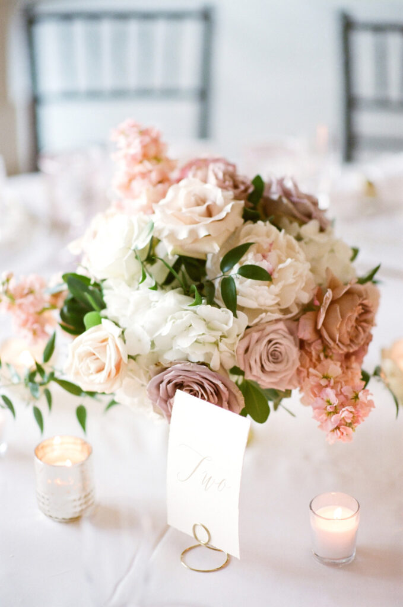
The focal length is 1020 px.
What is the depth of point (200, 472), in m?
0.855
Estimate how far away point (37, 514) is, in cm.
94.3
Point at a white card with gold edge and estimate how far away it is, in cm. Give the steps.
Pixel: (205, 469)
Edges: (199, 399), (212, 545)
Size in pixels = √((212 - 199)² + (545 - 399)²) = 147 px
Actual size ≈ 12.2 cm
Depth = focal length × actual size / size in pixels = 1020 × 12.2 / 147 = 84.7 cm
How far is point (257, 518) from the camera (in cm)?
93.5
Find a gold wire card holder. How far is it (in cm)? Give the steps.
Pixel: (205, 546)
Edges: (192, 527), (213, 571)
Size in pixels = √((213 - 192)² + (571 - 527)²) = 49 px
Actual size ≈ 4.2 cm
Depth = focal length × actual size / size in pixels = 1020 × 4.2 / 49 = 87.4 cm
